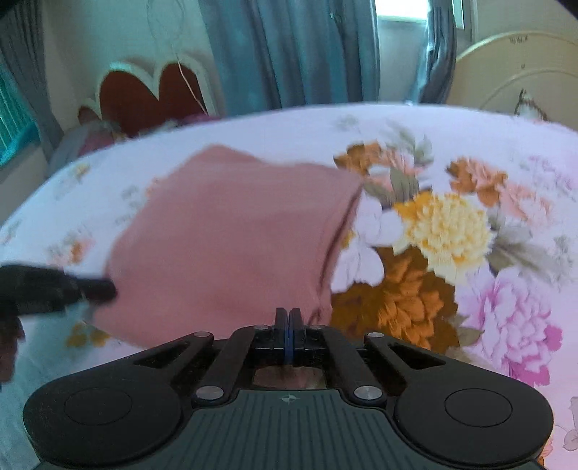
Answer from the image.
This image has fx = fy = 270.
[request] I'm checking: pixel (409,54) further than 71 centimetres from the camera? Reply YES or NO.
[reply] YES.
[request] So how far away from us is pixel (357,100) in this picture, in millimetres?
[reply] About 1141 millimetres.
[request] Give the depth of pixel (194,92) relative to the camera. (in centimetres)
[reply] About 135.0 centimetres.
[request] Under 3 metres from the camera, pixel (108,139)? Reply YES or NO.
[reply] YES.
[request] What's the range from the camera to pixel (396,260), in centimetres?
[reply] About 19.7 centimetres.
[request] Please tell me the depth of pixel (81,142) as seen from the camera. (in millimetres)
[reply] About 1321 millimetres.
